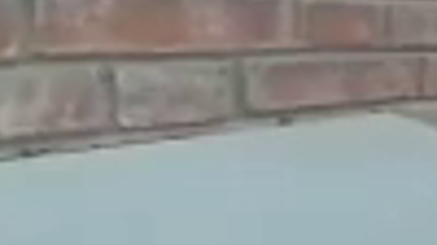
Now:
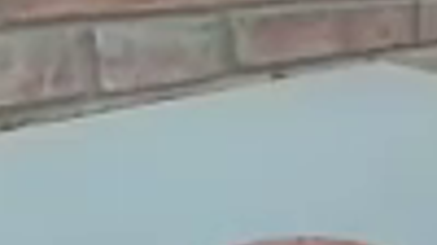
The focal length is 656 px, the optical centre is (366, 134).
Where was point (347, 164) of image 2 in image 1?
[347, 214]
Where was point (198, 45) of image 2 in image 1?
[213, 88]
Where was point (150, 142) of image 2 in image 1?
[162, 180]
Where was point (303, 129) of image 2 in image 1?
[307, 177]
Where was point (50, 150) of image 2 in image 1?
[67, 181]
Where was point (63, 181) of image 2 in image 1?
[79, 213]
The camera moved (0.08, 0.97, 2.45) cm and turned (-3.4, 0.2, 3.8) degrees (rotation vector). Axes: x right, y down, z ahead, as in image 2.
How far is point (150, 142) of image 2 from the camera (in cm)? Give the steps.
In image 1: (162, 180)
Lens distortion: too large to triangulate
Depth by eye ≈ 41.3 cm
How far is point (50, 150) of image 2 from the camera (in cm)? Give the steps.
In image 1: (67, 181)
Lens distortion: too large to triangulate
Depth by eye ≈ 38.5 cm
